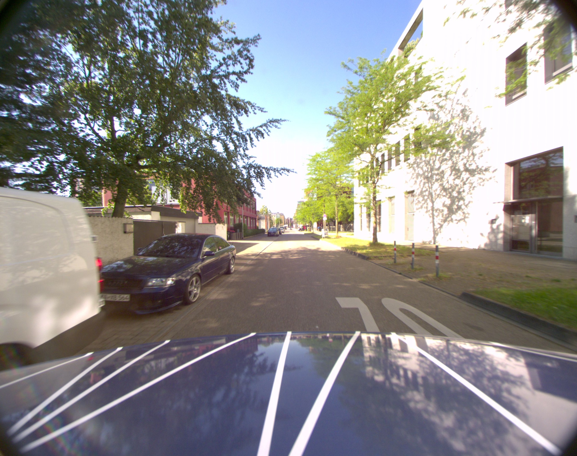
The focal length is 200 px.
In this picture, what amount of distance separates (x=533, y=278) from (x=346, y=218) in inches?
1973

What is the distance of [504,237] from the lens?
31.9ft

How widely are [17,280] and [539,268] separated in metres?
12.4

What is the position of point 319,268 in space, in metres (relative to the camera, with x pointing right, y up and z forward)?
(1.27, -1.64, 8.77)

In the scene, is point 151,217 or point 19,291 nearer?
point 19,291

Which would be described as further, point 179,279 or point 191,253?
point 191,253

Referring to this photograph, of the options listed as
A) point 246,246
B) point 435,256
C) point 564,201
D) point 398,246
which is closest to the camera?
point 564,201

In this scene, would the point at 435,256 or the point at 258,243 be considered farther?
the point at 258,243

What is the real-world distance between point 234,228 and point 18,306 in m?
28.6

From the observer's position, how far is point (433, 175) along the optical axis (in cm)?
1442

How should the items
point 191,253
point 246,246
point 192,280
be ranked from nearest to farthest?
point 192,280
point 191,253
point 246,246

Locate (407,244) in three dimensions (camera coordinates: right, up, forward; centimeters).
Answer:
(988, -120, 1696)

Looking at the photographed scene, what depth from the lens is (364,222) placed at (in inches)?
1101

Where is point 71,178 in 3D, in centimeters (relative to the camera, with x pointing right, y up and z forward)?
(-504, 120, 467)

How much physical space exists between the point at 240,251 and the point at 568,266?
15.4 metres

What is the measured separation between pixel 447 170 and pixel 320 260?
1039 cm

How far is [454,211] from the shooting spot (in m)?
12.6

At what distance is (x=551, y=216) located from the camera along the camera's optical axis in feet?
76.1

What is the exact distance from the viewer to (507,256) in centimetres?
968

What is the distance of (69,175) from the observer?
17.5 ft

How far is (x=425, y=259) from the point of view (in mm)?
9668

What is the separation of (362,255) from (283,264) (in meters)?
4.96

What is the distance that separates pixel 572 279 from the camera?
582 cm
